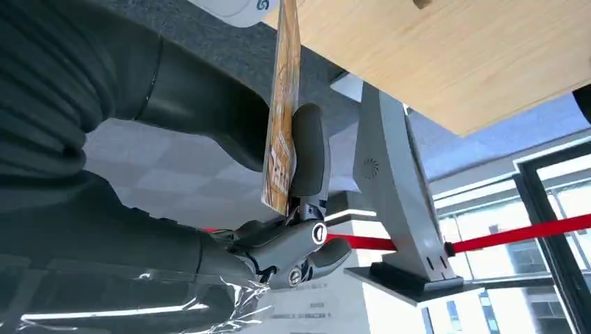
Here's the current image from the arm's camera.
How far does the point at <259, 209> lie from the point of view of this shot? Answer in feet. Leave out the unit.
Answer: 11.3
